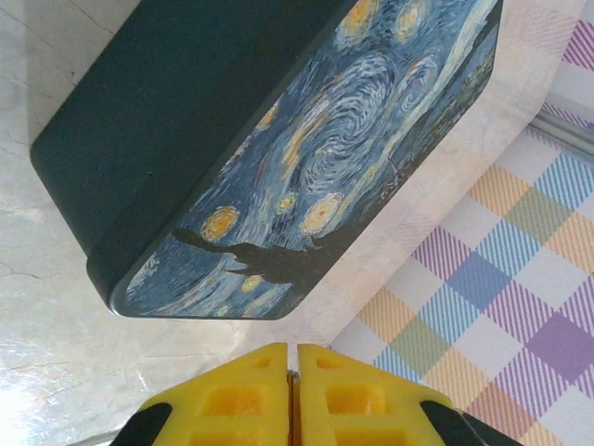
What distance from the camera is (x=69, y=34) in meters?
0.119

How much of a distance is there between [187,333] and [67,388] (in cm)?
9.0

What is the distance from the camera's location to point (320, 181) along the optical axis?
0.135m

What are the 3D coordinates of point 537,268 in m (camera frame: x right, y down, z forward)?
(0.471, 0.083, 0.690)

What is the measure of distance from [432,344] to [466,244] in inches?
8.40

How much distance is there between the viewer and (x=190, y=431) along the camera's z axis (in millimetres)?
56

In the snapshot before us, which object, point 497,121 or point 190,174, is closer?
point 190,174

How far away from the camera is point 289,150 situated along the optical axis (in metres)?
0.110

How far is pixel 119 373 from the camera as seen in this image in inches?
10.60

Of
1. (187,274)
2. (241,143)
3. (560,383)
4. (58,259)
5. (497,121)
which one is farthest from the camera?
(560,383)

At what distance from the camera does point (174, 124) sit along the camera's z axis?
0.103 meters

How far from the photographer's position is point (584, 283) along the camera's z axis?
2.153 feet

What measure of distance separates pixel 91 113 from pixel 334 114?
0.081 m

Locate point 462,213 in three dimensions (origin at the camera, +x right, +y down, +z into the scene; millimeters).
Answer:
(361, -24, 766)

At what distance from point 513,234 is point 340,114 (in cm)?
74.2

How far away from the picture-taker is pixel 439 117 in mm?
175

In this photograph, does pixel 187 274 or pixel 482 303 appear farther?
pixel 482 303

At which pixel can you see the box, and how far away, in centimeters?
[278,139], 10.4 centimeters
